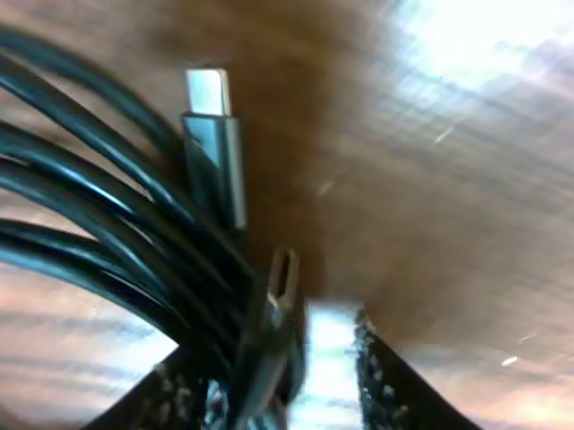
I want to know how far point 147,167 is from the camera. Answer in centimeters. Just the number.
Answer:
7.5
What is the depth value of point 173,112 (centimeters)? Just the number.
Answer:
7.6
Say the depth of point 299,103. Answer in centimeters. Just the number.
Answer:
7.4
